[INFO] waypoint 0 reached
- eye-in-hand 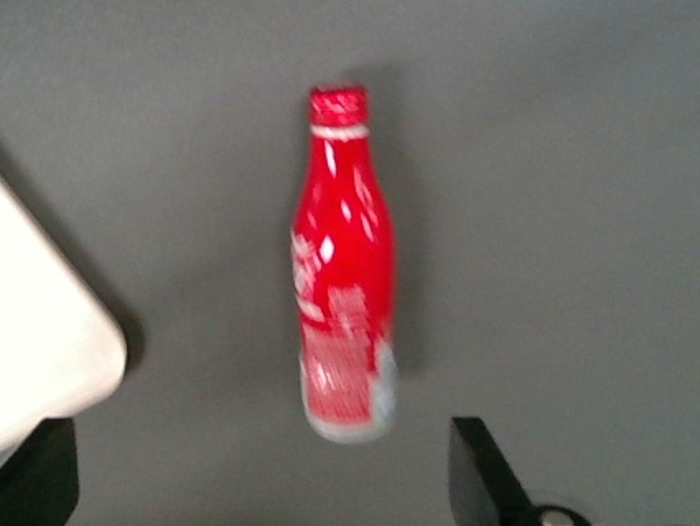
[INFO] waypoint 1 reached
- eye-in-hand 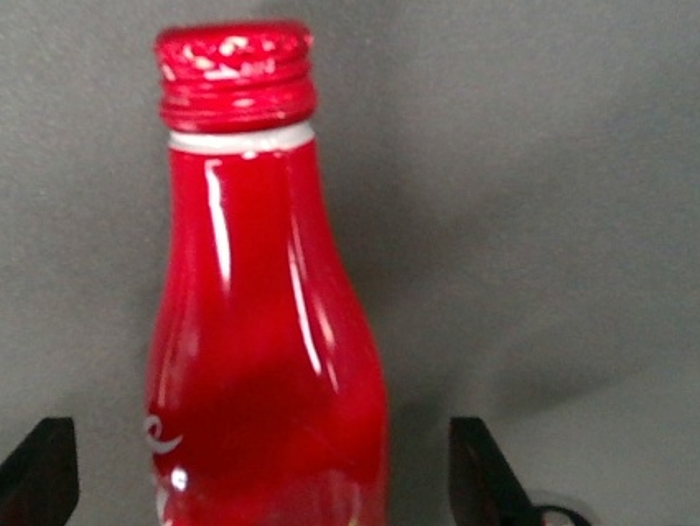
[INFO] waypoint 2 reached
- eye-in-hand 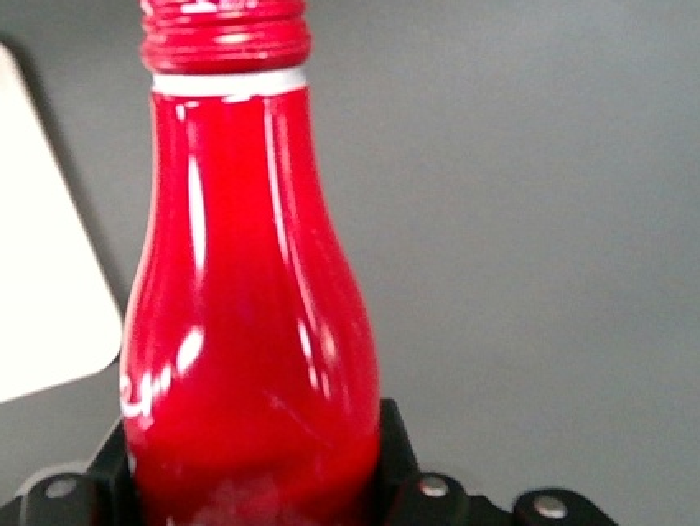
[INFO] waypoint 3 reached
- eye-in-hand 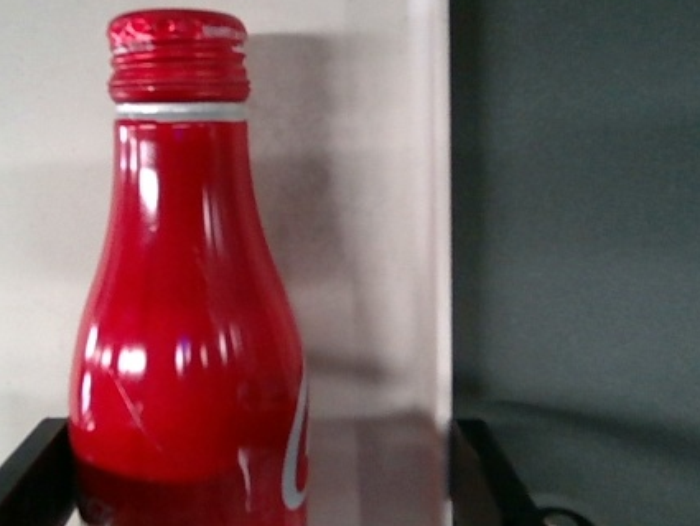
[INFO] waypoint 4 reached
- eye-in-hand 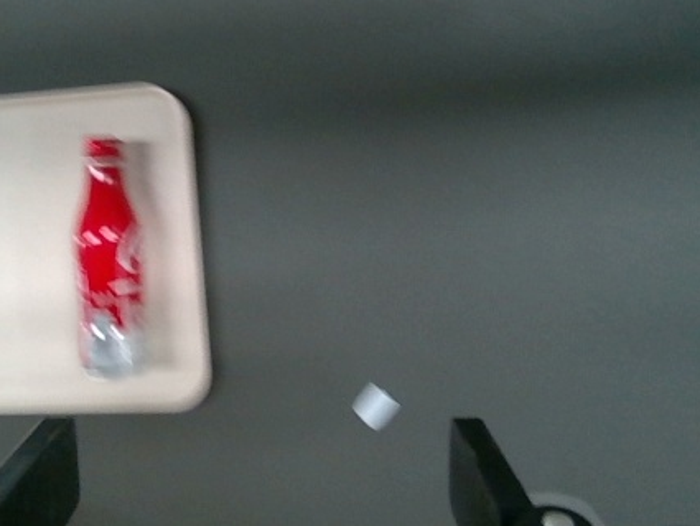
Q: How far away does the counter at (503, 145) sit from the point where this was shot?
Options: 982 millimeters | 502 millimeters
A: 502 millimeters
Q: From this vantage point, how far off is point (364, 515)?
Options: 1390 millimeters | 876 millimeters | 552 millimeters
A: 552 millimeters
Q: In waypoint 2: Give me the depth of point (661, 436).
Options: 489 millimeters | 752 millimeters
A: 489 millimeters
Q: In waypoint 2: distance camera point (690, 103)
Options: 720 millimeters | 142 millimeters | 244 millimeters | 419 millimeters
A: 419 millimeters
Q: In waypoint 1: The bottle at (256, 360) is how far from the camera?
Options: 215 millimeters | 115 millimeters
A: 115 millimeters
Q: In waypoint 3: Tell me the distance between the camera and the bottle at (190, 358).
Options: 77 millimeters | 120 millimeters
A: 120 millimeters
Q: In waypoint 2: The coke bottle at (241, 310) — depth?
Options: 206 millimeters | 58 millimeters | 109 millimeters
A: 109 millimeters
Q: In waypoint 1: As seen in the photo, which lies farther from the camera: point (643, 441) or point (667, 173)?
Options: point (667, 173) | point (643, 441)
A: point (643, 441)
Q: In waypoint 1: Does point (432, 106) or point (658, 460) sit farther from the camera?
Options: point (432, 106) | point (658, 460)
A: point (658, 460)
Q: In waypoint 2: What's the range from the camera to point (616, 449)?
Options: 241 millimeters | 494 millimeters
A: 494 millimeters
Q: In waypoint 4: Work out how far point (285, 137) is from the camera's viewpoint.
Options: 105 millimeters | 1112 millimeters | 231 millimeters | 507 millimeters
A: 507 millimeters
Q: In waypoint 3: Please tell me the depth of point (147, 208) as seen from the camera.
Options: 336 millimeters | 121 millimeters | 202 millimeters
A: 121 millimeters
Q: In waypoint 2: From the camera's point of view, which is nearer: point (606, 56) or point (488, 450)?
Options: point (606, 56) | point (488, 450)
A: point (606, 56)
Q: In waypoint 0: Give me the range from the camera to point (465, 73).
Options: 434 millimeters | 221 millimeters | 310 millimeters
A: 310 millimeters
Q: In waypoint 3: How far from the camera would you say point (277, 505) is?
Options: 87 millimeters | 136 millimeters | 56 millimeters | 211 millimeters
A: 136 millimeters
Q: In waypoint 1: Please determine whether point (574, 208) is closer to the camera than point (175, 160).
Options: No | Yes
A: No
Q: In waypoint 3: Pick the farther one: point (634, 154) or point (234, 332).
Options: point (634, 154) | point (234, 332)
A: point (634, 154)
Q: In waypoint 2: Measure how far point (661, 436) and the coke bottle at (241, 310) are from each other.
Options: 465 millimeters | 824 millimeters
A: 465 millimeters
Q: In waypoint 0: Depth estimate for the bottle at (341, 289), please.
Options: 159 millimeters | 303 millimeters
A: 303 millimeters
